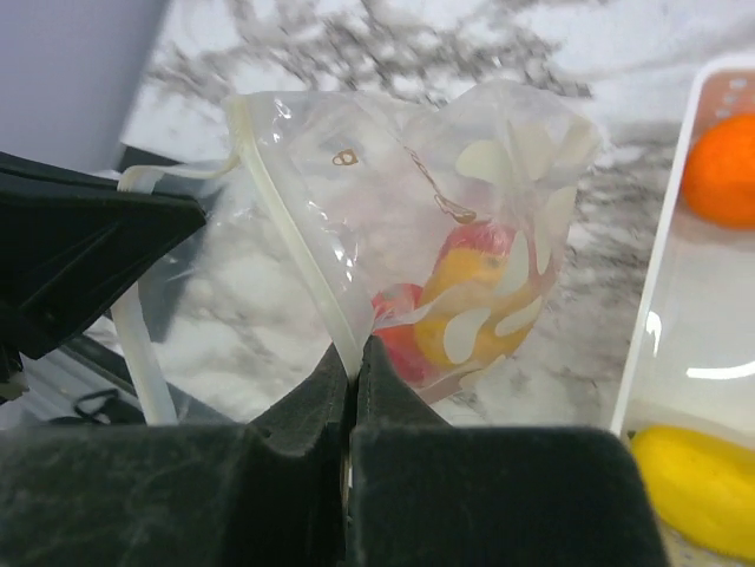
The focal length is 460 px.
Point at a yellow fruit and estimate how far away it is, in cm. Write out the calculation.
Pixel: (698, 477)
Edge pixels: (693, 431), (693, 542)
Size in pixels = 542 - 431 = 111 px
Real size ≈ 6.3 cm
Depth = focal length · real size / size in pixels = 460 · 6.3 / 111 = 26.1 cm
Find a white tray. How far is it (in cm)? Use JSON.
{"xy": [690, 360], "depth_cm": 31.5}
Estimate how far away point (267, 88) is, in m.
0.51
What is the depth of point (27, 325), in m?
0.16
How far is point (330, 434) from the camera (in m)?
0.07
